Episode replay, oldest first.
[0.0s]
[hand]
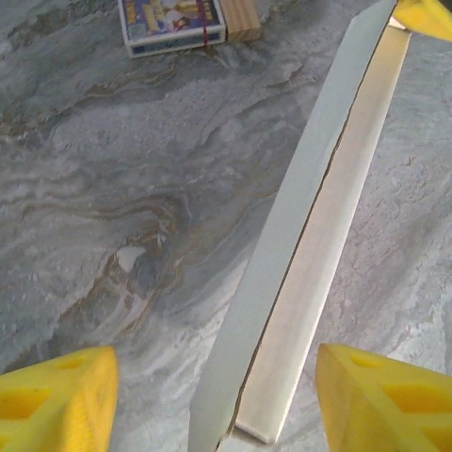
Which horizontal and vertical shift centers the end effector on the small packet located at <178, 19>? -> Left: 3.2 cm / up: 9.7 cm.
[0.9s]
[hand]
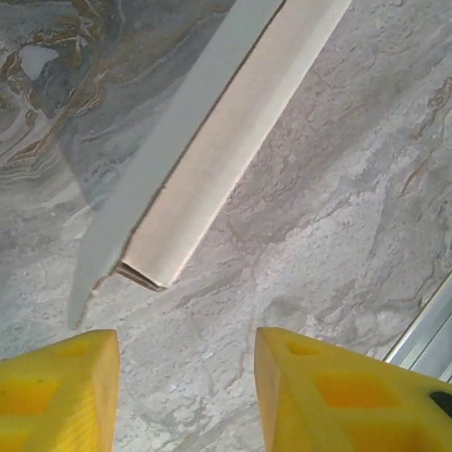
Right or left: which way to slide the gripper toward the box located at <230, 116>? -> Right.
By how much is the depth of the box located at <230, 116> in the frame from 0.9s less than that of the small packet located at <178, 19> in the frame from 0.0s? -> 19.9 cm.
